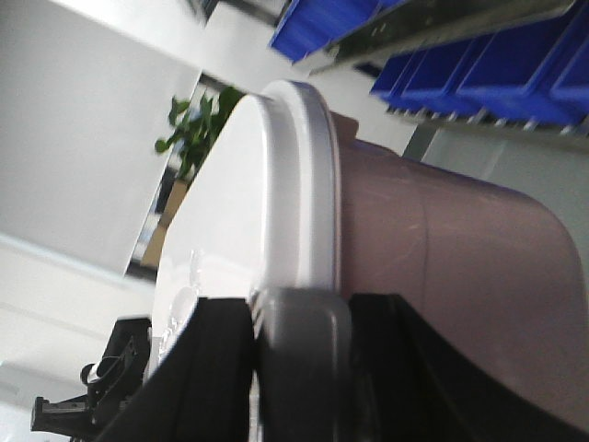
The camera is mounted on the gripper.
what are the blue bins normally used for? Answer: storing and sorting small items
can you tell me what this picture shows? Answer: a tilted close-up from a robot gripper of a large white and brownish rounded object, with blue bins on a metal rack, a green plant and a bright room with ceiling lights behind it.
At what distance from the camera does the spot at (249, 212) appear? Answer: 14.8 centimeters.
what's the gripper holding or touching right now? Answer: it looks to be up against a big rounded object that's white on one side and brownish on the other.
Determine whether the surface at (262, 310) is positioned farther from the camera than the surface at (554, 419). Reply YES or NO. Answer: YES.
